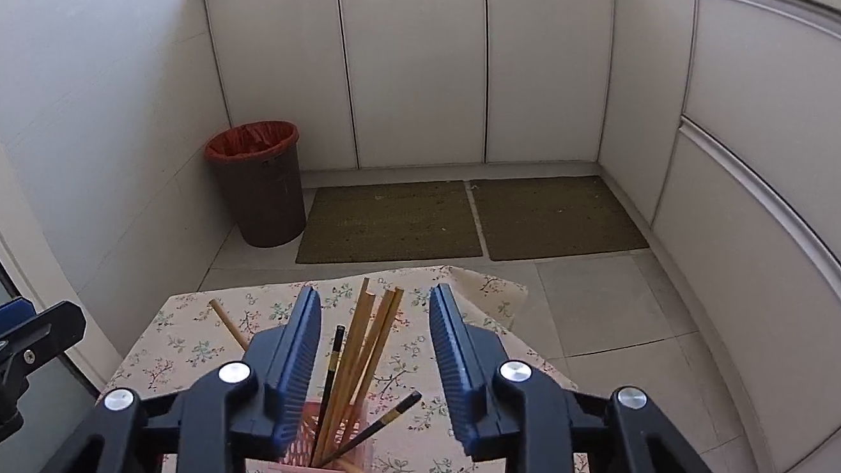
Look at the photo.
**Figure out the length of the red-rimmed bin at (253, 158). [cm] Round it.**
37

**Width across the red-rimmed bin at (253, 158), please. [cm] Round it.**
22

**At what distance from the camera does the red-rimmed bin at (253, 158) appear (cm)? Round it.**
93

